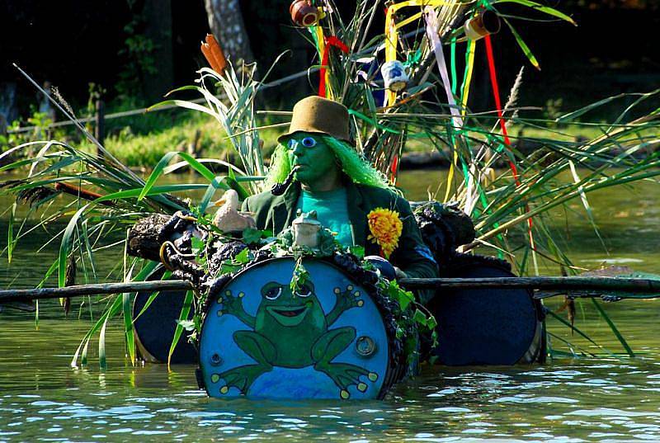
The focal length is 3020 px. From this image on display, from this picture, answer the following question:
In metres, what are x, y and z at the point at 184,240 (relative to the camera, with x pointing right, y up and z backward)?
(-0.66, -0.09, -13.63)

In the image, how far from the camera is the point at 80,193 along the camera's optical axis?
15211mm

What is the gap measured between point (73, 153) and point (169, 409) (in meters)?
2.24

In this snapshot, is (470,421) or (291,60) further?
(291,60)

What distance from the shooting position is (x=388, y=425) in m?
12.2

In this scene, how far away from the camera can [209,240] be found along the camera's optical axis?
1317cm

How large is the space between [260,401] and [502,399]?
1.24 meters

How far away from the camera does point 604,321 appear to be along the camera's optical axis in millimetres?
19156

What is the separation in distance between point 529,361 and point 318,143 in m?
2.15

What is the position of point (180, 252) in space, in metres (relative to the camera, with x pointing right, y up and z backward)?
(-0.67, -0.14, -13.57)

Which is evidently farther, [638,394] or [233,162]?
[233,162]

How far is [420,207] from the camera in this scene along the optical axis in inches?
614

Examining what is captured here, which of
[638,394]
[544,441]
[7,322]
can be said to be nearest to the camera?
[544,441]

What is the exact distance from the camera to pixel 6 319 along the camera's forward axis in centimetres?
1895

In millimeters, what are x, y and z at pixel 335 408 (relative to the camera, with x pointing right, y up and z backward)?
(22, -783, -12641)

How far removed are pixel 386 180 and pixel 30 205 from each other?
1.80 meters

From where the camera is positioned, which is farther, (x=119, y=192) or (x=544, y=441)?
(x=119, y=192)

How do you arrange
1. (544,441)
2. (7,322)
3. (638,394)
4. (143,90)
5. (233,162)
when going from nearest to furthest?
(544,441), (638,394), (7,322), (233,162), (143,90)

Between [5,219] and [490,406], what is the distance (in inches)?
685

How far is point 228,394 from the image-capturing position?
42.7 ft

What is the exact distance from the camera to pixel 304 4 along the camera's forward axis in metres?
16.5

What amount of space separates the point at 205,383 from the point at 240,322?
1.23 feet

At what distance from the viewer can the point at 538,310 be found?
1547 cm
